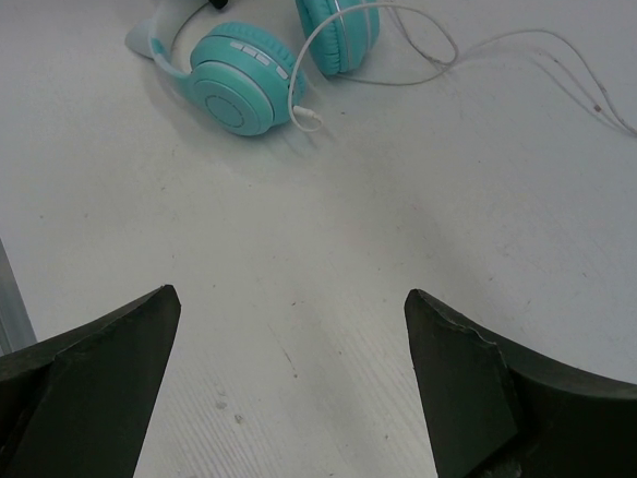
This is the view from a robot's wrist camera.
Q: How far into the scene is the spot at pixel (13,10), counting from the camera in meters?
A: 0.423
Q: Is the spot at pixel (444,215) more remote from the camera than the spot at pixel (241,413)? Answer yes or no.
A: Yes.
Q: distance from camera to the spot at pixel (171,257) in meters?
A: 0.329
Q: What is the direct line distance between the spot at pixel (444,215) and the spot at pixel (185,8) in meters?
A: 0.312
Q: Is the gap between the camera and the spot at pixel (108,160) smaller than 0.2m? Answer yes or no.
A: No.
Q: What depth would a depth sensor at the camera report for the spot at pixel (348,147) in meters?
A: 0.356
